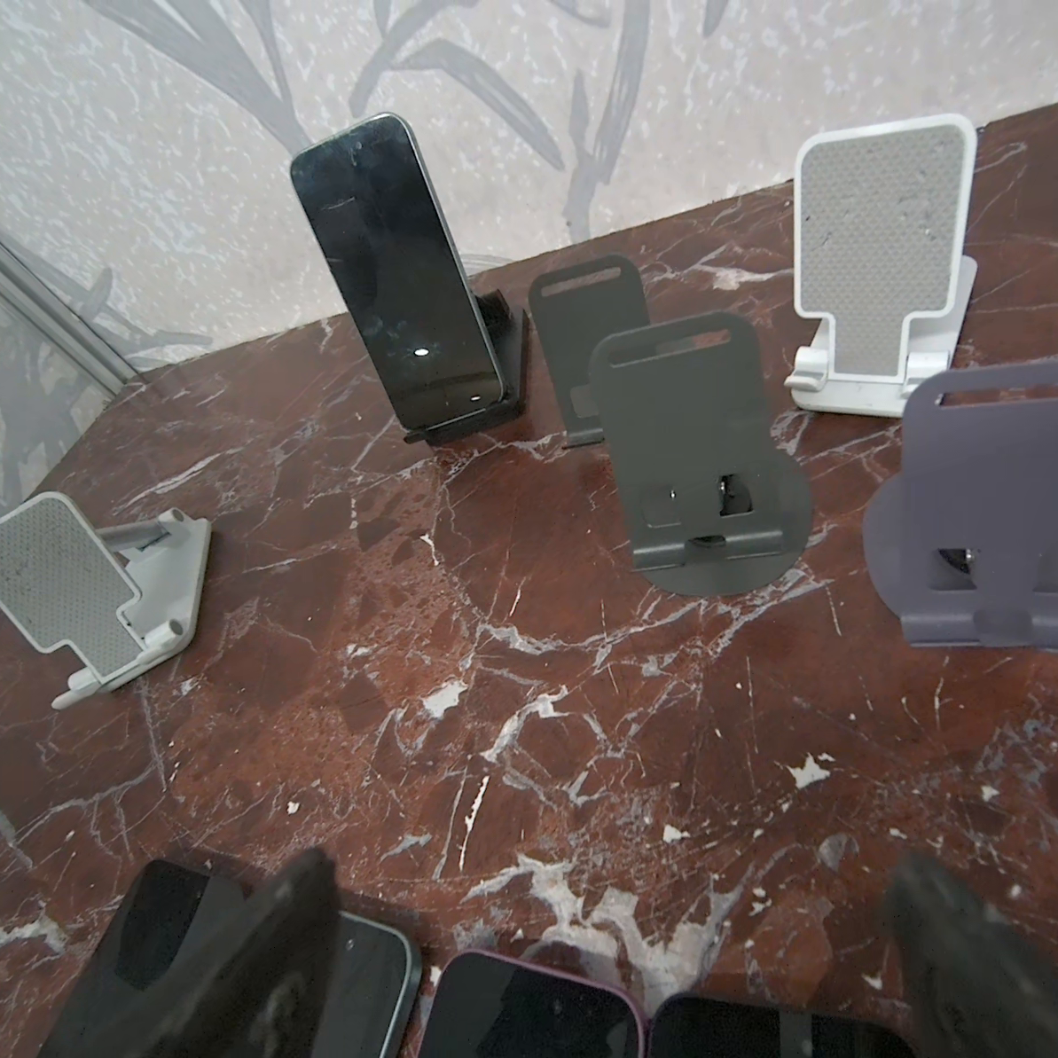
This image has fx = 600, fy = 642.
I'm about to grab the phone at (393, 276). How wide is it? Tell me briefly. Looks like 70 mm.
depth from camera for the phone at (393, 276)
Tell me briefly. It's 333 mm away.
